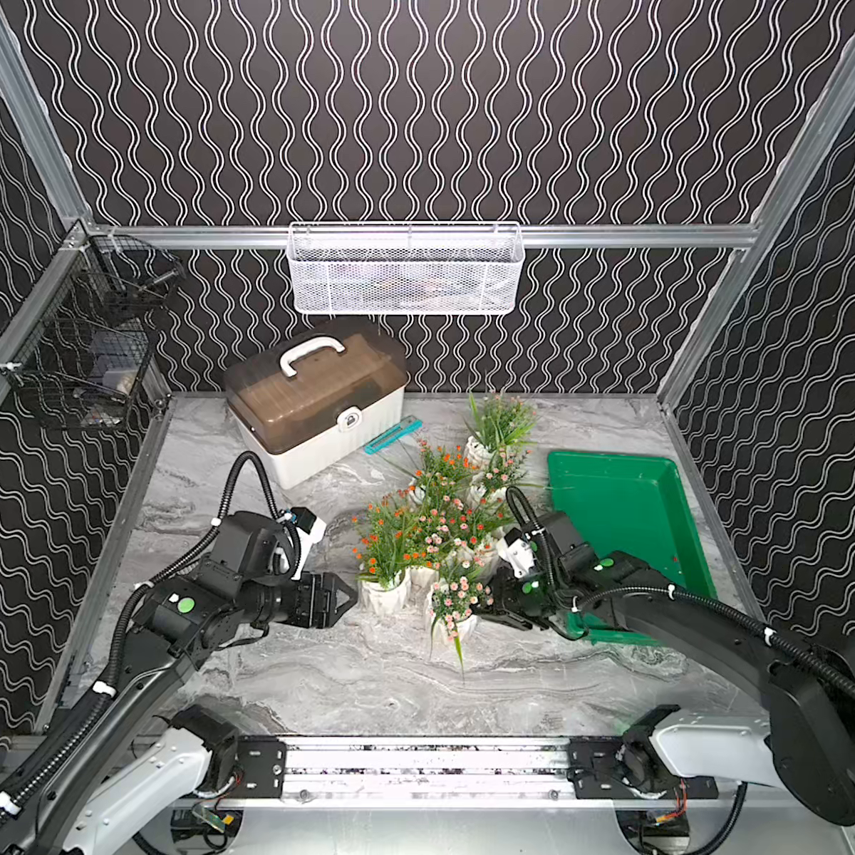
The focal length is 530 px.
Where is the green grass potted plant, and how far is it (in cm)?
(501, 420), 102.0 cm
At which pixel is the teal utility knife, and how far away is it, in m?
(408, 426), 1.147 m
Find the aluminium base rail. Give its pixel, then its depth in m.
(247, 769), 0.749 m
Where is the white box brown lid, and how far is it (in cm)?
(298, 405), 92.2 cm
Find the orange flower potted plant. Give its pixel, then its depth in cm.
(386, 553), 80.5 cm
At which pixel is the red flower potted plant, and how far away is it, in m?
(444, 469), 0.915 m
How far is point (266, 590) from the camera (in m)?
0.618
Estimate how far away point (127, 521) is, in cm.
106.6
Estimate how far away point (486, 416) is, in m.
1.031
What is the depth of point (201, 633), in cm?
50.5
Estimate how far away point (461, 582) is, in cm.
76.3
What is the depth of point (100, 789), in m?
0.533
